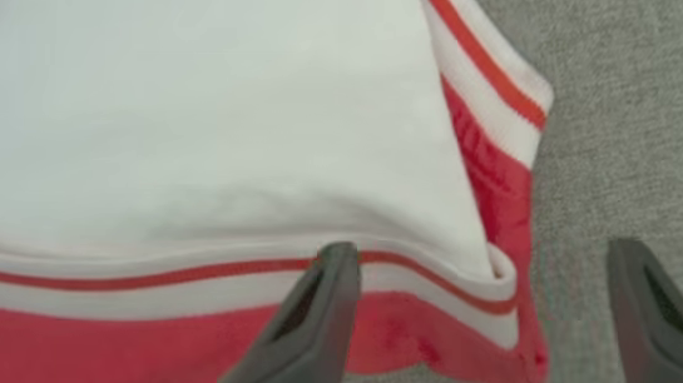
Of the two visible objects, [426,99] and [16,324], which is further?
[16,324]

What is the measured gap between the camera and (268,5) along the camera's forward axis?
0.131 meters

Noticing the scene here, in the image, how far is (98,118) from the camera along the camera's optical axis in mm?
138

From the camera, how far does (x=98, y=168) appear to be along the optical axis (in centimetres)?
13.7

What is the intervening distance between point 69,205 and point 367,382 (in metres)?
0.071

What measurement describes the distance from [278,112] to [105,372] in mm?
67

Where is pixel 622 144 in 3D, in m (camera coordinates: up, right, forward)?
(0.010, 0.059, 0.124)

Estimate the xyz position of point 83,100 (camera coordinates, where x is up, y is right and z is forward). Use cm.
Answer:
(1.9, -5.2, 13.9)

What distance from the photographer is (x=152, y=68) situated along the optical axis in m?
0.136

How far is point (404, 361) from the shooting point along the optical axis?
5.19 inches

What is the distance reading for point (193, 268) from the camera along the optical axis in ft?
0.437

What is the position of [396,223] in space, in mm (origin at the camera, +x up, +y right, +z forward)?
(-6, 11, 118)

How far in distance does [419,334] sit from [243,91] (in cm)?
6.2

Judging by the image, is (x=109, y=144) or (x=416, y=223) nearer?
(x=416, y=223)

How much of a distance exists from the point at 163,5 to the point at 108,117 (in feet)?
0.084

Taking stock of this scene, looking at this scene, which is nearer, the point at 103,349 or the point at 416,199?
the point at 416,199

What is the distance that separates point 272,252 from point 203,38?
0.151ft

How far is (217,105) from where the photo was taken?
0.436 ft

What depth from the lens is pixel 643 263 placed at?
3.48 inches

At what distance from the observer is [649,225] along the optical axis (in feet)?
0.400

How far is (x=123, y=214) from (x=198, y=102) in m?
0.027
